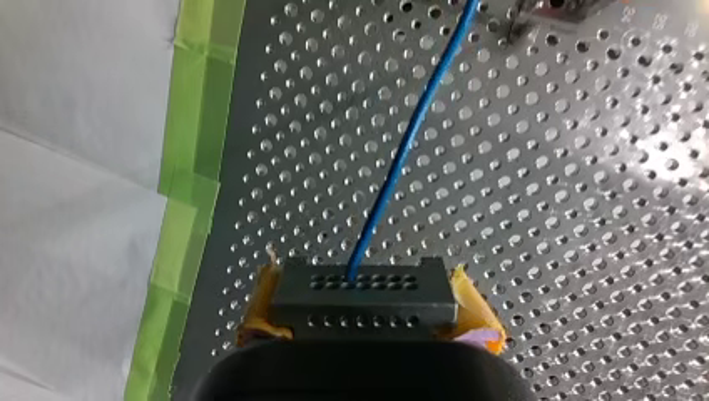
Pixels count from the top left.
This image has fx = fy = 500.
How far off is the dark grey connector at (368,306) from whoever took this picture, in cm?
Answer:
11.4 cm or so.
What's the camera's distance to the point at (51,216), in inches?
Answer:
Somewhere near 17.6 in.
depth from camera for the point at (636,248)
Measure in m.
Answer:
I'd estimate 0.358 m.
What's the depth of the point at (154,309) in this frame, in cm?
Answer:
That's 44.2 cm.
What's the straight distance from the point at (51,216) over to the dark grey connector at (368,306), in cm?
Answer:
Best guess: 43.1 cm.
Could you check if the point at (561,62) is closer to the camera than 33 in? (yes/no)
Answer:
yes
